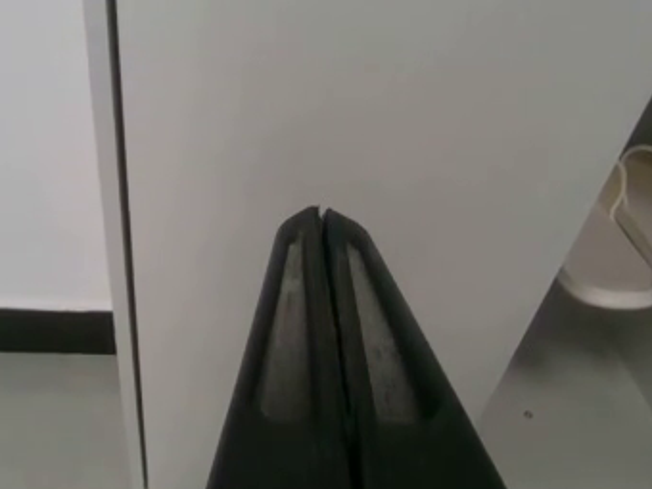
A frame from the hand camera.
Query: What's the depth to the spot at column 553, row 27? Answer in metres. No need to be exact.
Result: Looks like 0.28 metres.
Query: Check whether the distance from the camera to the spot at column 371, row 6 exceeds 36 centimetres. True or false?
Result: false
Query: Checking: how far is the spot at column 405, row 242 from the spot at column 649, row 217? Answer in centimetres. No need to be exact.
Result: 28 centimetres
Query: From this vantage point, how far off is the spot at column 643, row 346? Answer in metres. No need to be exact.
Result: Approximately 0.70 metres.
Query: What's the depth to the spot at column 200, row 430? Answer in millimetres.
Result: Around 428 millimetres.
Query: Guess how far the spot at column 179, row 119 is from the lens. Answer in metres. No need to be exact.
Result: Somewhere near 0.27 metres.
